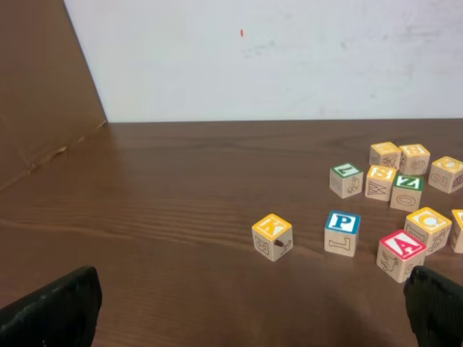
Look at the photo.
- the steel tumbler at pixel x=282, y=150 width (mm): Steel tumbler not found
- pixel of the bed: No bed visible
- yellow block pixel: x=271, y=236
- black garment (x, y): Not in view
